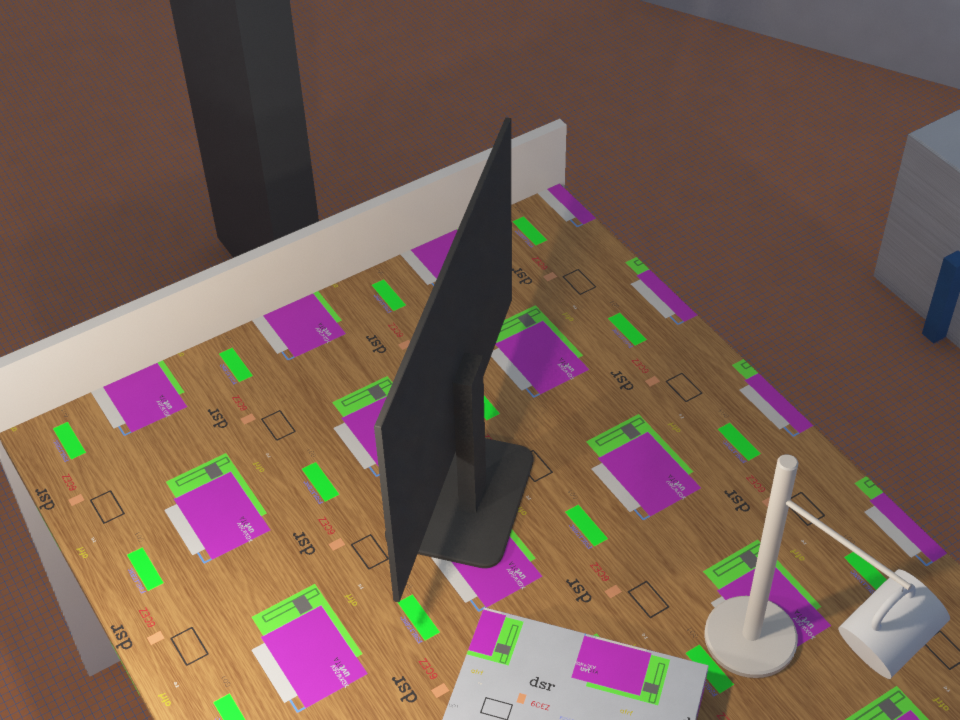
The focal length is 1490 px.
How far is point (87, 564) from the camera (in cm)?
206.1
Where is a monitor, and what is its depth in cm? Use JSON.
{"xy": [452, 401], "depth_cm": 192.9}
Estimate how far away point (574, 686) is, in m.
1.856
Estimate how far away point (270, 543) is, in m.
2.079
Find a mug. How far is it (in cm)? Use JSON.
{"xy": [894, 624], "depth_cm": 165.4}
